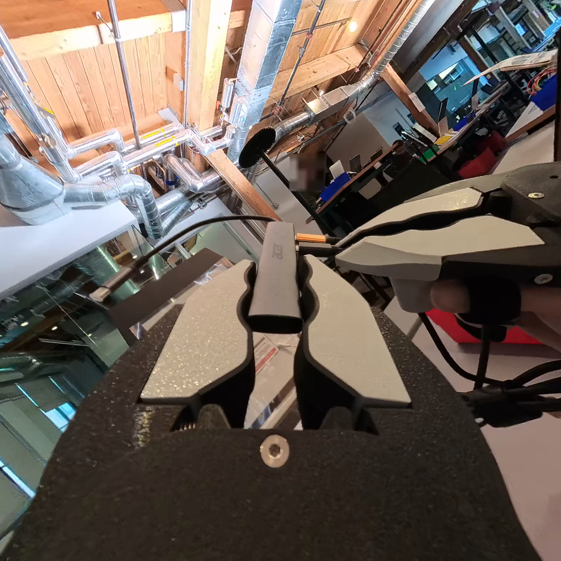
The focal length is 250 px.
1. quick q: pixel 208,63 farther from cam than pixel 468,395?
yes
2. What's the distance from my viewpoint to pixel 57,310?
4.28 metres
3. Find the depth of pixel 58,211.
2.31 metres
4. How far away from the viewer does pixel 18,9 sit?
1.54 metres
5. Guess how far pixel 461,557 is from the lens.
0.04 metres
